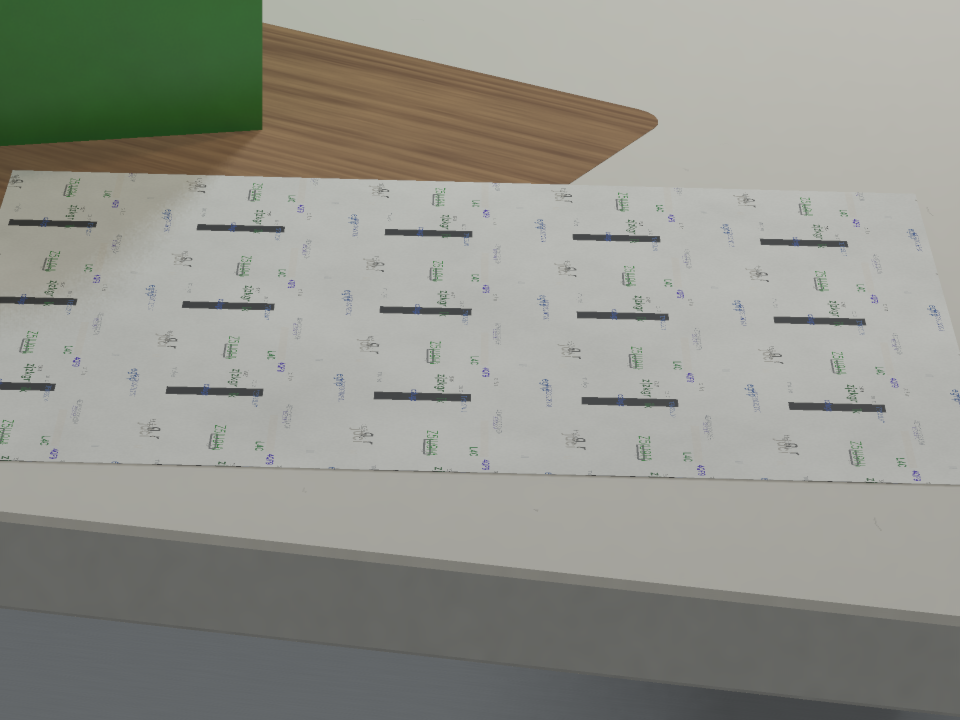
- Point (x=509, y=284) vs point (x=87, y=623), which is nearer the lens?
[A] point (x=509, y=284) [B] point (x=87, y=623)
- [A] point (x=509, y=284)
- Now find how far point (x=601, y=349) is from point (x=509, y=284).
[A] 5 centimeters [B] 10 centimeters
- [A] 5 centimeters
- Would you say point (x=454, y=258) or point (x=680, y=711) is farther from the camera?
[A] point (x=454, y=258) [B] point (x=680, y=711)
- [B] point (x=680, y=711)
